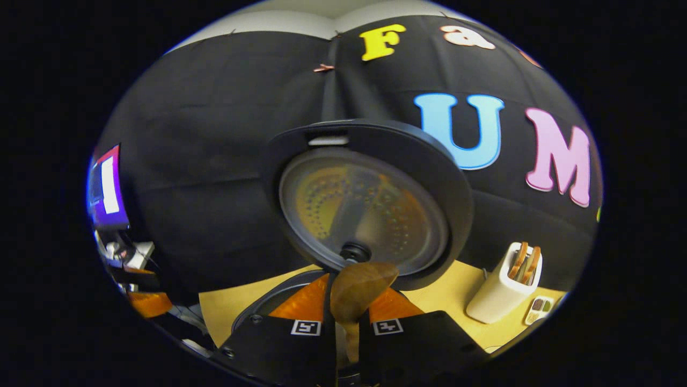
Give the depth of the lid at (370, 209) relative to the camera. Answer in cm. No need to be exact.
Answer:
It's about 17 cm away.
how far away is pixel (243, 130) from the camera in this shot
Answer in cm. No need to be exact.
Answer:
About 74 cm.
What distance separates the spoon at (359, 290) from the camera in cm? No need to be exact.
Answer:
Looks like 8 cm.
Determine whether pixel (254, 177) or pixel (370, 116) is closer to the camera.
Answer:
Pixel (370, 116) is closer to the camera.
